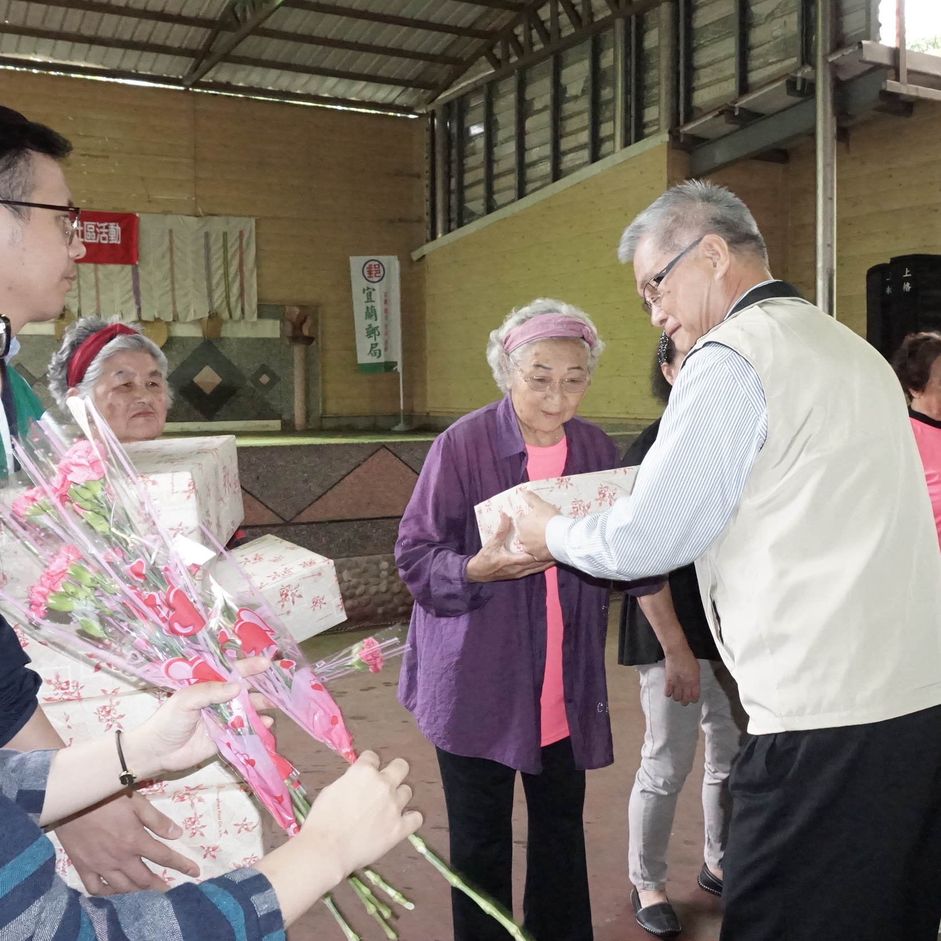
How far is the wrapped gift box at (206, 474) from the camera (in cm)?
143.1
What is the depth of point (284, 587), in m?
1.270
